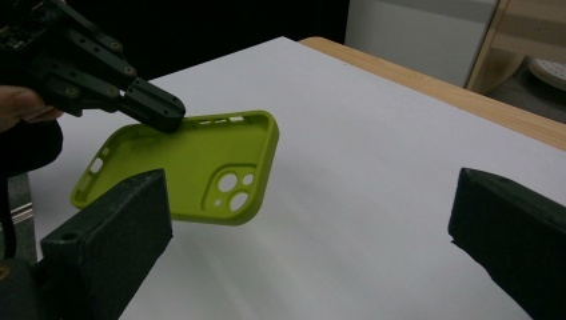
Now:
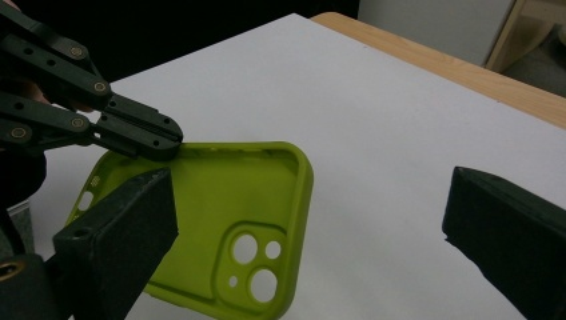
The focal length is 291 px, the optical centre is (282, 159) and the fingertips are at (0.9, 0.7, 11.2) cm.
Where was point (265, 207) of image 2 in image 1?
[243, 153]
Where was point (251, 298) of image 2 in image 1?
[229, 209]
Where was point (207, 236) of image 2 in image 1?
[197, 180]
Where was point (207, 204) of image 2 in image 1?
[198, 157]
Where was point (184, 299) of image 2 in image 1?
[179, 215]
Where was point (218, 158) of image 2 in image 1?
[210, 126]
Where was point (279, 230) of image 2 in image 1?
[253, 166]
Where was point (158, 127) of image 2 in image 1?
[168, 102]
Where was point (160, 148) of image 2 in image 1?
[169, 116]
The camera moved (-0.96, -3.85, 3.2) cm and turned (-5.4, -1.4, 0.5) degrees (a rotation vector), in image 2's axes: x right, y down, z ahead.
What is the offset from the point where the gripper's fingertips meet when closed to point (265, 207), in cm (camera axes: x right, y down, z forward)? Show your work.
In image 1: (243, 153)
Lens distortion: small
Without the rotation = (243, 153) rotated by (5.4, 1.4, -0.5) degrees = (250, 126)
Shift in y = 126 − 207 = -81 px
Pixels from centre = 126 − 159 = -33 px
Depth = (focal length × move down − pixels from centre × move ahead) ÷ shift = (291 × (-3.85) − (-33) × 3.2) ÷ (-81) = (-1120.35 − (-105.6)) ÷ (-81) = -1014.75 ÷ (-81) = 12.5 cm
Right of the camera = (x − centre x) × depth ÷ focal length = (265 − 282) × 12.5 ÷ 291 = -0.7 cm
Down from the camera = (y − centre y) × depth ÷ focal length = (207 − 159) × 12.5 ÷ 291 = 2.1 cm
From the fingertips = (right, down, depth) − fingertips = (-0.7, 2.1, 12.5) − (0.9, 0.7, 11.2) = (-1.6, 1.4, 1.3) cm
Would closing now pinch that exact spot? maybe
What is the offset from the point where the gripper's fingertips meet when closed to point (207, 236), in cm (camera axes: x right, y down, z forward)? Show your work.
In image 1: (197, 180)
Lens distortion: small
Without the rotation = (197, 180) rotated by (5.4, 1.4, -0.5) degrees = (205, 153)
Shift in y = 153 − 236 = -83 px
Pixels from centre = 153 − 159 = -6 px
Depth = (focal length × move down − pixels from centre × move ahead) ÷ shift = (291 × (-3.85) − (-6) × 3.2) ÷ (-83) = (-1120.35 − (-19.2)) ÷ (-83) = -1101.15 ÷ (-83) = 13.3 cm
Right of the camera = (x − centre x) × depth ÷ focal length = (207 − 282) × 13.3 ÷ 291 = -3.4 cm
Down from the camera = (y − centre y) × depth ÷ focal length = (236 − 159) × 13.3 ÷ 291 = 3.5 cm
From the fingertips = (right, down, depth) − fingertips = (-3.4, 3.5, 13.3) − (0.9, 0.7, 11.2) = (-4.3, 2.8, 2.1) cm
Would closing now pinch that exact spot? no
